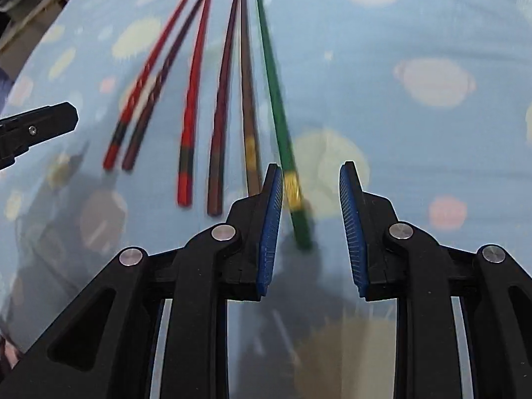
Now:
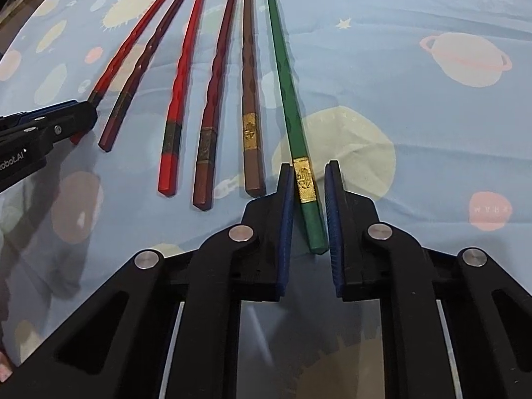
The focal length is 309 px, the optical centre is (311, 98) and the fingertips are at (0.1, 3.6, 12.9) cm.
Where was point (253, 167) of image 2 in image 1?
[254, 183]
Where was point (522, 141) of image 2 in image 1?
[481, 154]
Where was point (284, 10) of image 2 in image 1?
[276, 43]
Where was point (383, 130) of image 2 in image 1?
[361, 150]
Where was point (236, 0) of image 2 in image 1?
[234, 33]
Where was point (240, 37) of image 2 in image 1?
[239, 69]
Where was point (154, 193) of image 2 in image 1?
[173, 207]
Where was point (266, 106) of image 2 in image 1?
[262, 130]
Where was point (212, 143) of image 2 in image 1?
[220, 164]
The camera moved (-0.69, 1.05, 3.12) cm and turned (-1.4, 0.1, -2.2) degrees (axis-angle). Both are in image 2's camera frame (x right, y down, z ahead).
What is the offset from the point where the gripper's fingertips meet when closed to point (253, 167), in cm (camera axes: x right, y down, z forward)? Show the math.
Same point in image 1: (254, 183)
Lens distortion: small
Corrected for the turn = (254, 183) rotated by (1.4, -0.1, 2.2) degrees = (251, 173)
Disparity in y = 173 − 167 = 6 px, too small to triangulate
Estimated depth ≈ 13.2 cm
Right of the camera = (x − centre x) × depth / focal length = (253 − 311) × 13.2 / 309 = -2.5 cm
Down from the camera = (y − centre y) × depth / focal length = (167 − 98) × 13.2 / 309 = 2.9 cm
From the fingertips = (right, down, depth) − fingertips = (-2.5, 2.9, 13.2) − (0.1, 3.6, 12.9) = (-2.6, -0.7, 0.3) cm
Between the fingers? maybe
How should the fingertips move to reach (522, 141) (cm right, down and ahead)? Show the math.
Same point in image 1: (481, 154)
Lens distortion: too large to triangulate
Estimated depth ≈ 12.0 cm
Right of the camera ≈ 10.0 cm
Down from the camera ≈ 2.1 cm
From the fingertips = (right, down, depth) − fingertips = (10.0, 2.1, 12.0) − (0.1, 3.6, 12.9) = (9.9, -1.5, -0.9) cm
Between the fingers? no
